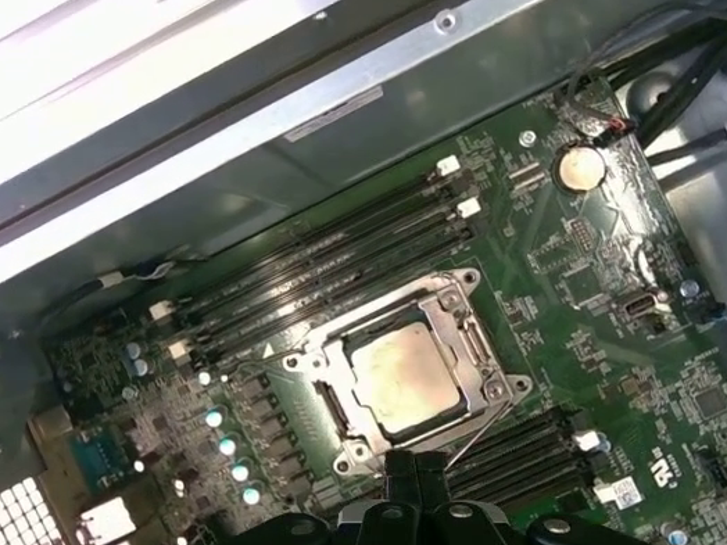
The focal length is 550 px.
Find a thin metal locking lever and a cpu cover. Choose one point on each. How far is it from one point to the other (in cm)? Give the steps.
Thin metal locking lever: pixel (462, 451), depth: about 25.8 cm
Cpu cover: pixel (479, 343), depth: about 25.3 cm
Gap in the image plane: about 5.2 cm
Depth gap = 25.8 - 25.3 = 0.5 cm
Total distance = sqrt(gap in the image plane^2 + depth gap^2) = sqrt(5.2^2 + 0.5^2) = 5.2 cm
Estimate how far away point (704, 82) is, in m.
0.25
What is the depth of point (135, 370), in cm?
26.8
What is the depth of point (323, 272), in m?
0.26
